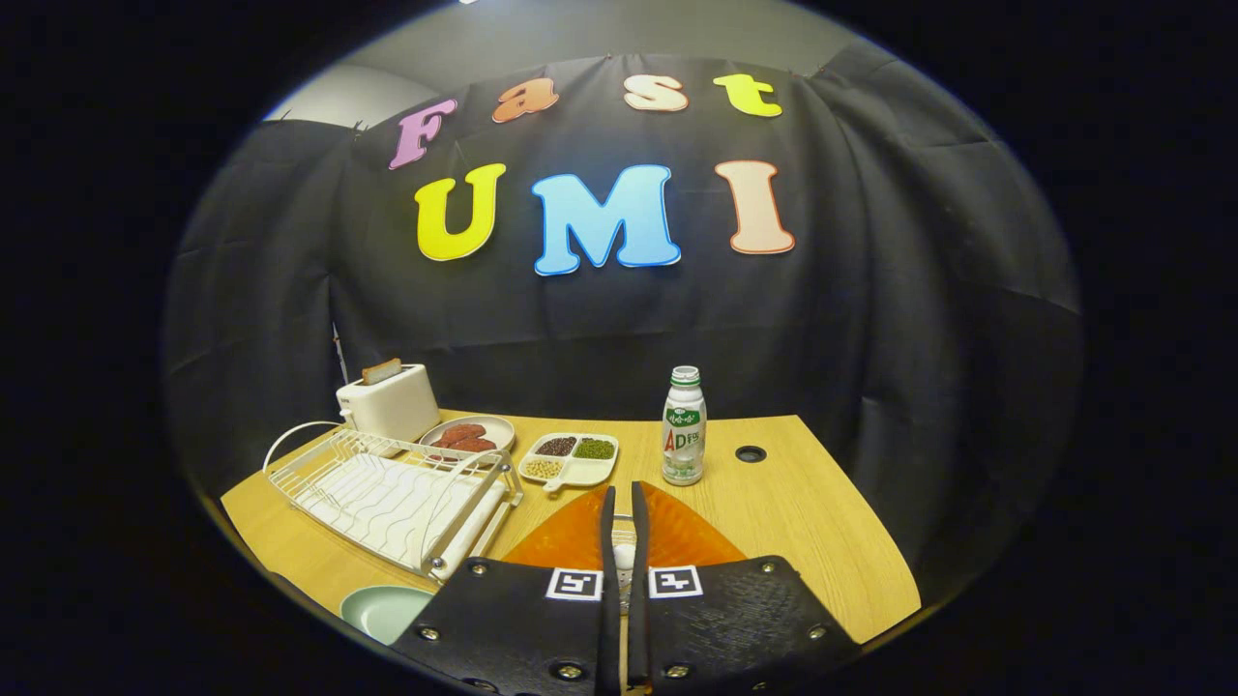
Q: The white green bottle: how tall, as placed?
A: It stands 7.8 inches high.
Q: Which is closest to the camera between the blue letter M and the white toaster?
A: The white toaster is closest.
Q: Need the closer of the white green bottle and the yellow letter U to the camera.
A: I'd say the white green bottle.
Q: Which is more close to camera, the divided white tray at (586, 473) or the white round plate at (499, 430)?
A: The divided white tray, by the look of it.
